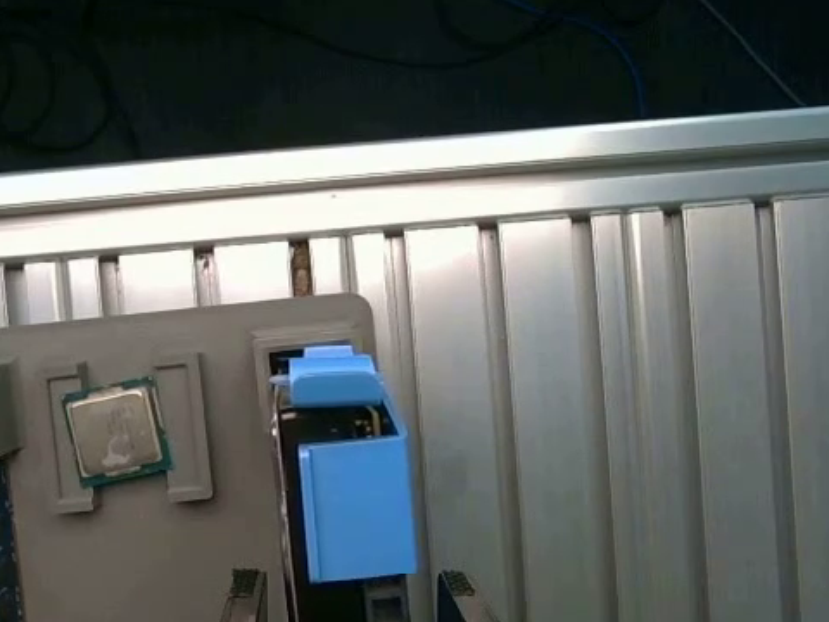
Query: Grasp planning: width of the processor chip (millimeters)? Use a full sentence.
Result: The physical width of the processor chip comes out to 35 mm.
Query: Work out how far the processor chip is from the camera's viewpoint. Use millimeters. Use a full sentence.
Result: The distance between the lens and the processor chip is 265 mm.
